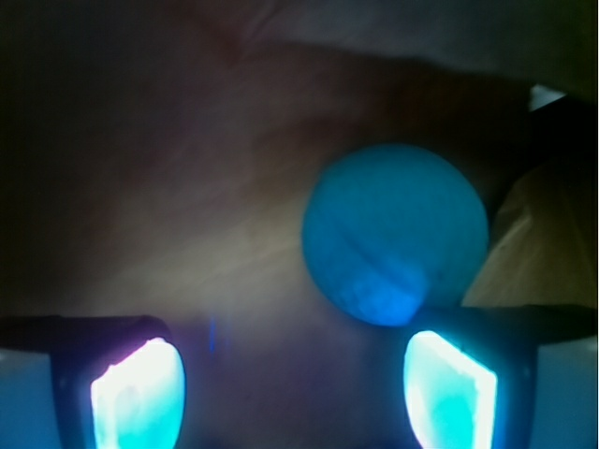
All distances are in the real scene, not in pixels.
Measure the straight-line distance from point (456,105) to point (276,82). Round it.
Roughly 6 cm in a straight line.
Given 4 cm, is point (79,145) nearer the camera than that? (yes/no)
no
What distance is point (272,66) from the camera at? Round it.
9 cm from the camera.
